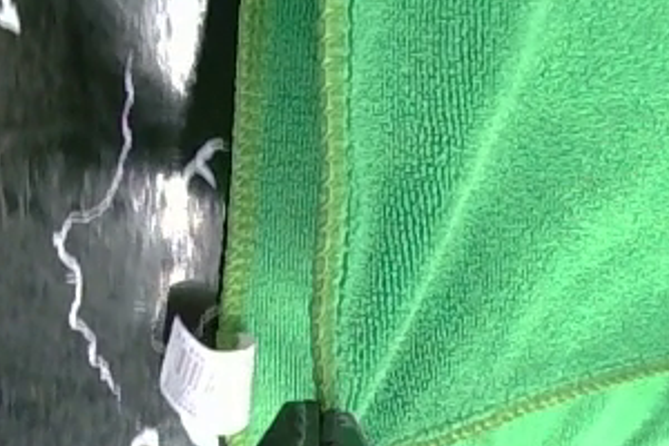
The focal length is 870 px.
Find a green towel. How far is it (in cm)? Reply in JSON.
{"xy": [638, 148], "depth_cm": 19.5}
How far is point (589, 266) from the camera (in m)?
0.204
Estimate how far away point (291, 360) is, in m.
0.201
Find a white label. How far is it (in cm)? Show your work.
Location: (204, 382)
Endpoints: (161, 368), (250, 390)
Apparent size = √((250 - 161)² + (390 - 368)²) = 92 px
Real size ≈ 2.2 cm
Distance from the camera = focal length · real size / apparent size = 870 · 2.2 / 92 = 20.8 cm
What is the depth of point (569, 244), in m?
0.198
